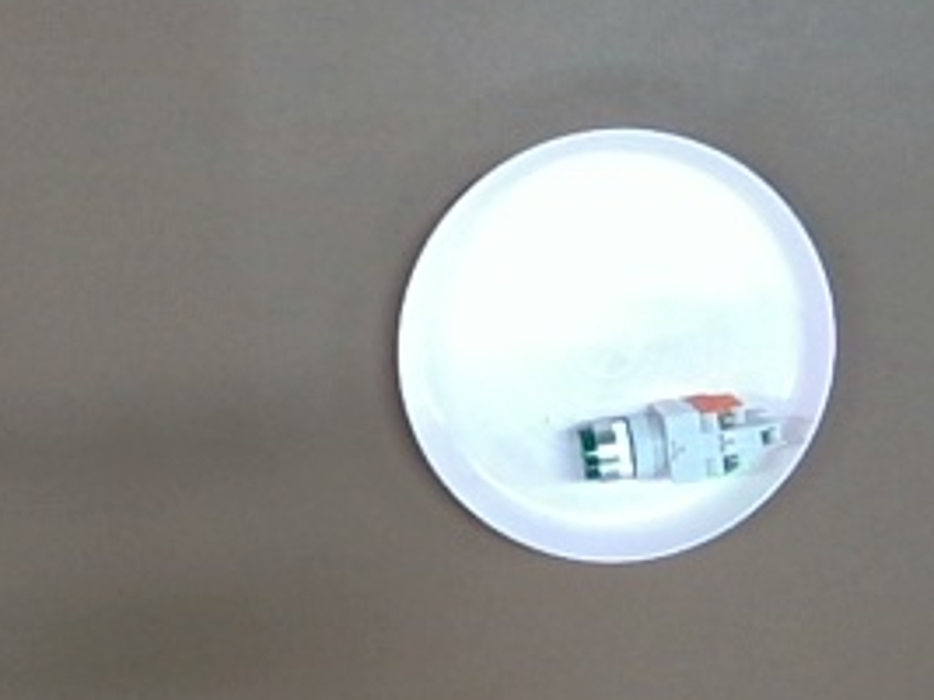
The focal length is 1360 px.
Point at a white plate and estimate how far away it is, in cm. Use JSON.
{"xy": [617, 271], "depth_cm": 58.3}
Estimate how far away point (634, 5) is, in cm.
56.6
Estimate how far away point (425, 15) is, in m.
0.57
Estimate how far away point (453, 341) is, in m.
0.59
